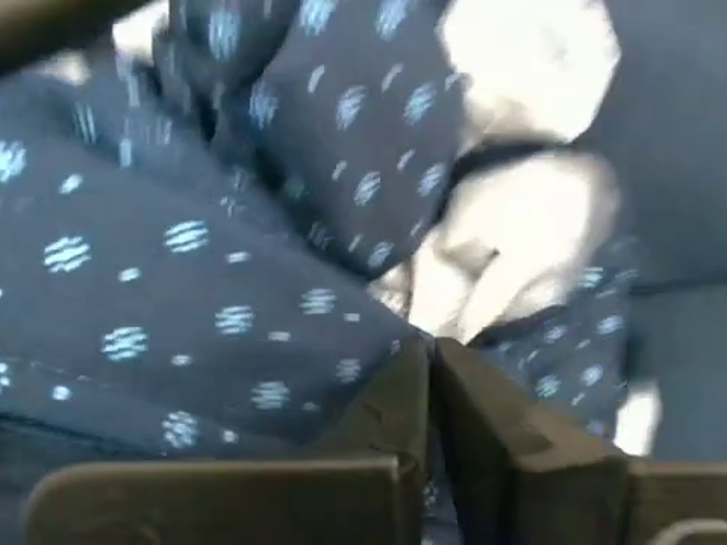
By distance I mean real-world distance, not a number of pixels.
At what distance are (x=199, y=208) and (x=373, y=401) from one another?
0.156ft

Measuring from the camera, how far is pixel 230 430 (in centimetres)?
9.3

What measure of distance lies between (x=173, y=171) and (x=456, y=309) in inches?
2.76

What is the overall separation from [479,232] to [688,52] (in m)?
0.081

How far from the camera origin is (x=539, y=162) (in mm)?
133

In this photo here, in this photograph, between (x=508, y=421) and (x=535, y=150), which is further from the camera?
(x=535, y=150)

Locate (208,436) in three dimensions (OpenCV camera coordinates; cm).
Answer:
(-2.8, 3.0, 8.9)

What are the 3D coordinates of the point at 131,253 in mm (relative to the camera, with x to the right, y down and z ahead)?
(-41, -3, 88)

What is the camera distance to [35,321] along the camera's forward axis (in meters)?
0.083

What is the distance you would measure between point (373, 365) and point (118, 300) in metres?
0.048

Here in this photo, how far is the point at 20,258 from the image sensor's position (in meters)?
0.084

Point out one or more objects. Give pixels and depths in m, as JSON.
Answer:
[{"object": "navy dotted cloth", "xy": [127, 273], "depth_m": 0.087}]

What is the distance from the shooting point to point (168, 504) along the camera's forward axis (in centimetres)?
3.6

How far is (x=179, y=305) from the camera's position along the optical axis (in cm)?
8.8

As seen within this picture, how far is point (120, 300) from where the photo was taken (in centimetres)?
8.6

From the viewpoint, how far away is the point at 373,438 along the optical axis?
63 mm

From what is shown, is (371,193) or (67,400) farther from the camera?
(371,193)

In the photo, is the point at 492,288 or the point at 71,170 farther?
the point at 492,288
